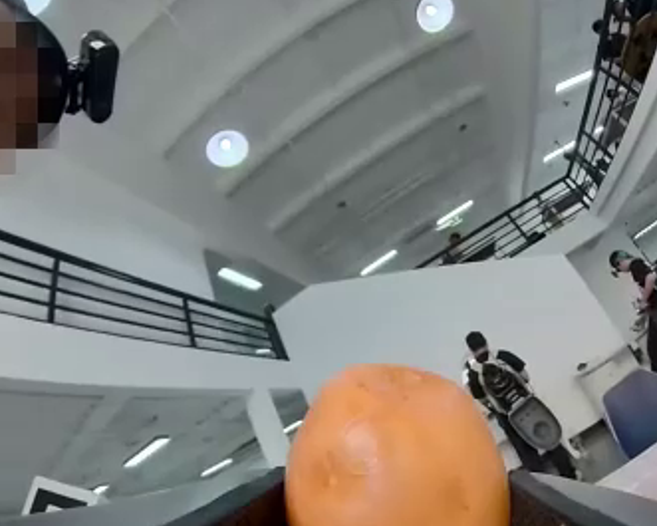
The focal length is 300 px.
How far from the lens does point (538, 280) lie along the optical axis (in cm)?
293.2

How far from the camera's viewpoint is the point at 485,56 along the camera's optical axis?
14.971 ft

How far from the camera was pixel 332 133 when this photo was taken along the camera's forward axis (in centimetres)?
526.2

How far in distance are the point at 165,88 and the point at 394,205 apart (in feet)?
15.653

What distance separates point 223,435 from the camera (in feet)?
14.120

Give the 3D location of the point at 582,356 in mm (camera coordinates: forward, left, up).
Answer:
(2355, -2663, -886)

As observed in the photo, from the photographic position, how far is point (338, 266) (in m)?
7.486

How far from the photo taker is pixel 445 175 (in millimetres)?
6441

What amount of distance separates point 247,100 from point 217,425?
189.91 inches

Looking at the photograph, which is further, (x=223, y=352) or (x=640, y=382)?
(x=223, y=352)

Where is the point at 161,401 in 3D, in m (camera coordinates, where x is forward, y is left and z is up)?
(2.977, 1.914, -1.444)

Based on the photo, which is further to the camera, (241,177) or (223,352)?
(241,177)

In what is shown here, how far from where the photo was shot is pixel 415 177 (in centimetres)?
630.1

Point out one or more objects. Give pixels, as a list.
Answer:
- food [395,507]

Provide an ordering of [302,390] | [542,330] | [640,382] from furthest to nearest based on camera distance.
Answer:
[302,390] > [542,330] > [640,382]

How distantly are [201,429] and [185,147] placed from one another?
167.13 inches

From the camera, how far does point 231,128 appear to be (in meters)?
4.692

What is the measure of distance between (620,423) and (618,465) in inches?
53.72
